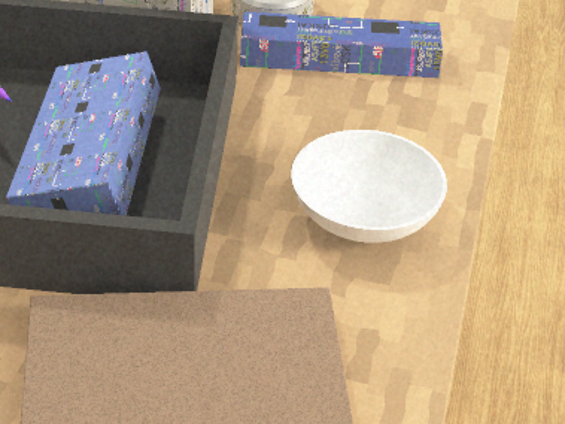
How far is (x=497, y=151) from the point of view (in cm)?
213.1

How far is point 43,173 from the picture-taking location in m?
1.015

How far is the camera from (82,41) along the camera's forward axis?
1176 millimetres

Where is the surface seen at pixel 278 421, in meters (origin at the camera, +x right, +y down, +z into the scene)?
(-0.003, 0.143, 0.875)

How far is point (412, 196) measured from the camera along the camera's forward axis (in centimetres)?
108.1

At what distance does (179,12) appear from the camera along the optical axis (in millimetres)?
1159

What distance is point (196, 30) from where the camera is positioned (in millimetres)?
1158

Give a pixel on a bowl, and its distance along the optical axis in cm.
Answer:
(368, 184), 109.8 cm

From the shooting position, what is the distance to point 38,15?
1.161m

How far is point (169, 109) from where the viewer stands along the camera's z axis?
1.166 m

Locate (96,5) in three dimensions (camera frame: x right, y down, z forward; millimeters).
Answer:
(-173, -192, 1162)
